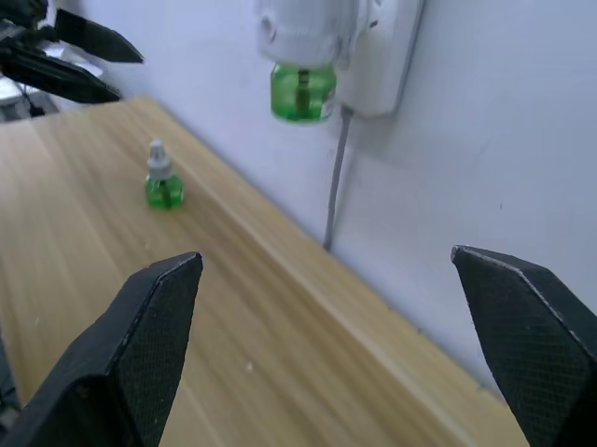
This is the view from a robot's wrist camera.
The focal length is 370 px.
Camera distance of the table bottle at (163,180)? 41.5 centimeters
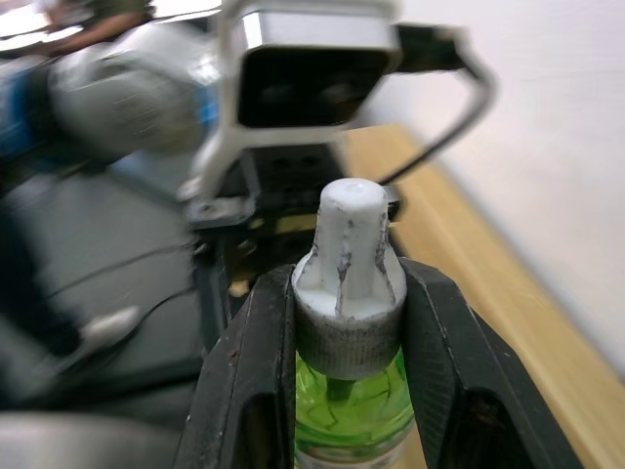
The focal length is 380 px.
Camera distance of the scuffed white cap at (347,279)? 7.7 centimeters
